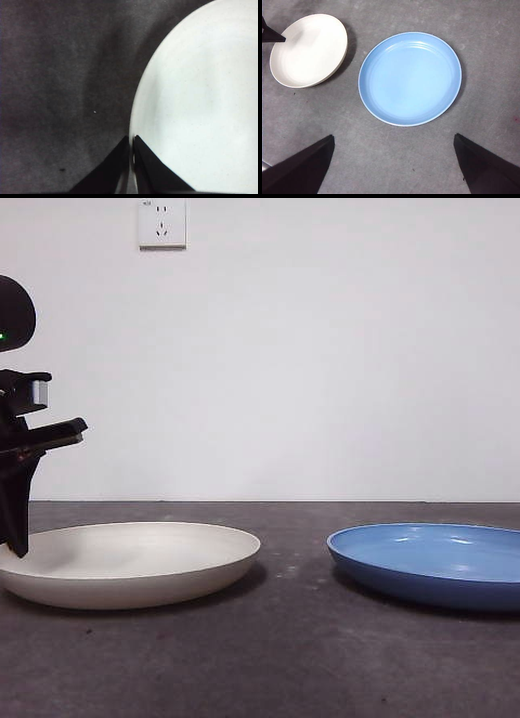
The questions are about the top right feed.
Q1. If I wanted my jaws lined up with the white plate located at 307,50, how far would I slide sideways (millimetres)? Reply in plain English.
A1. 219 mm to the left, more or less.

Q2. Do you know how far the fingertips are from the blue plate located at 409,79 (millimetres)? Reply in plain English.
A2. Distance is 259 mm.

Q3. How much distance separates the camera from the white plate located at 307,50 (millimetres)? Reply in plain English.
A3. Estimated at 458 mm.

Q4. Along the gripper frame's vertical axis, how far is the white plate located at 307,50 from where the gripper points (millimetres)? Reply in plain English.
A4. About 14 mm up.

